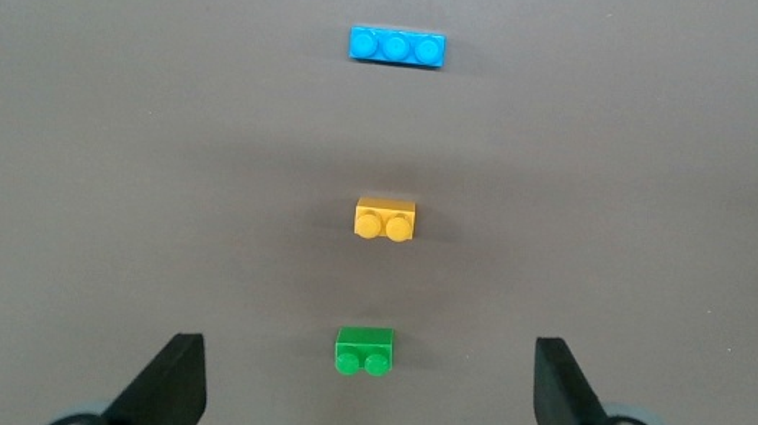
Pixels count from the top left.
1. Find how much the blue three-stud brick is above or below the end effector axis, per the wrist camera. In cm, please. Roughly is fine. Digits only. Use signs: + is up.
+12
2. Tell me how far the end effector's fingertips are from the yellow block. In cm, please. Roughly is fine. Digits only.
43
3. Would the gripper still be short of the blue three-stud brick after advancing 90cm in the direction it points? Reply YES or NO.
NO
